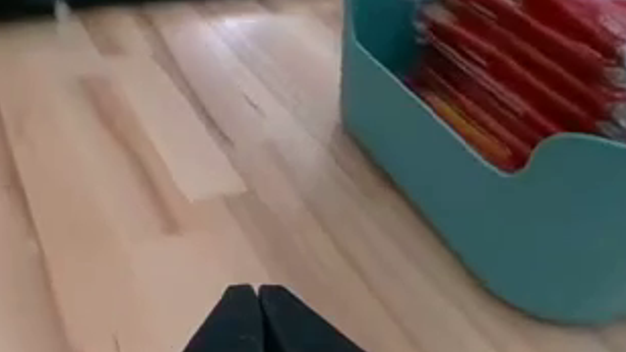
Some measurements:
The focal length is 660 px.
depth from camera for the basket at pixel (x=572, y=235)
Roughly is fine. Write numbers in words. -> Thirty-three centimetres
What distance separates point (x=576, y=141) from the camera? Roughly is fine. Write numbers in words. -> Thirty centimetres
Point (x=57, y=214) vs point (x=49, y=289), which is nearer the lens? -> Point (x=49, y=289)
Point (x=622, y=27) — depth? Roughly is fine. Write numbers in words. -> Thirty-eight centimetres
How far is point (x=242, y=171) from me, looking through this camera? Roughly is fine. Write numbers in words. -> Forty-four centimetres
Tell me if point (x=352, y=224) is beyond 22 centimetres from the camera. -> Yep
